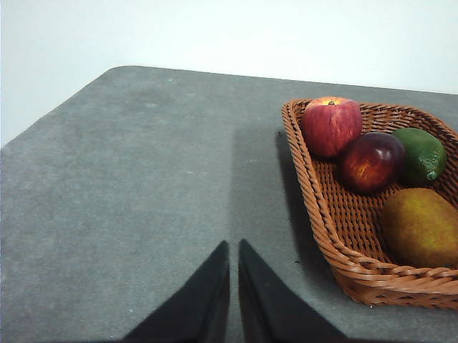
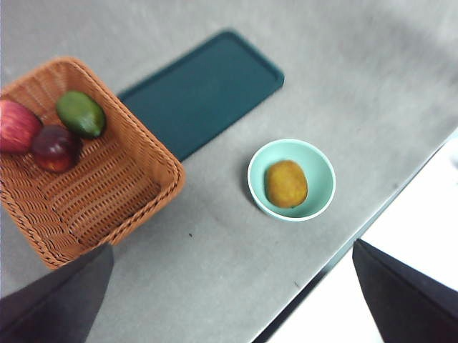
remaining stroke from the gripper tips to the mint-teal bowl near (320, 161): 333 mm
